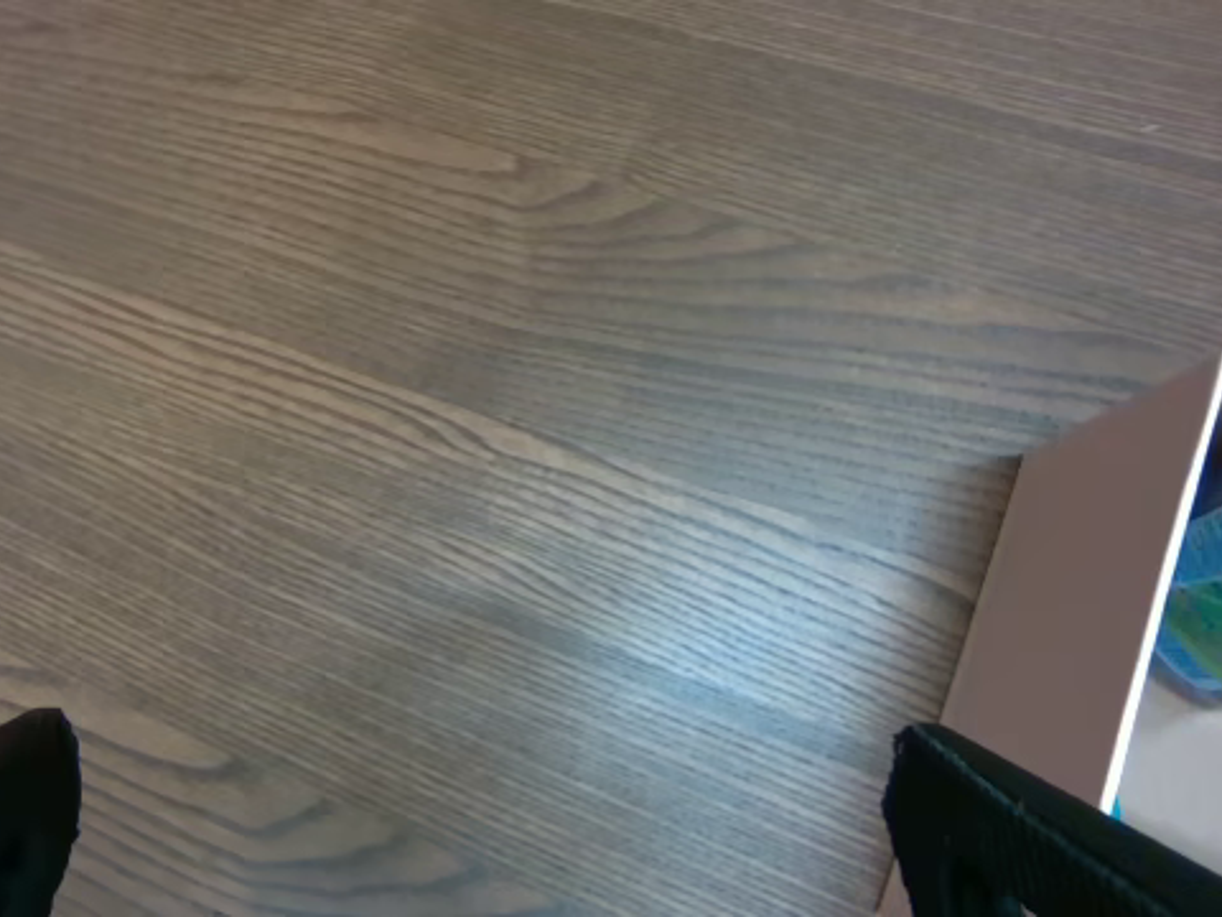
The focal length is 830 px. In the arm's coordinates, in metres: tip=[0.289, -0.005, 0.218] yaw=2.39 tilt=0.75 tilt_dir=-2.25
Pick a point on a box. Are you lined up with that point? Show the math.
Box: pixel (1052, 691)
Where the gripper would land, going straight down: (523, 723)
Error right in the image ≈ 0.155 m
Error up in the image ≈ 0.011 m
Image right, in the arm's axes = (cos(yaw), sin(yaw)) = (cos(2.39), sin(2.39)) = (-0.731, 0.683)
Image up, in the arm's axes = (-sin(yaw), cos(yaw)) = (-0.683, -0.731)
Move = error right × image right + error up × image up = 0.155 × (-0.731, 0.683) + 0.011 × (-0.683, -0.731) = (-0.121, 0.098) m
Goal = tip + move = (0.289, -0.005) + (-0.121, 0.098) = (0.168, 0.093) m
Distance to move = √((-0.121)² + 0.098²) = 0.156 m
Lined up (within 0.02 m)? 0.156 ≥ 0.02, so no
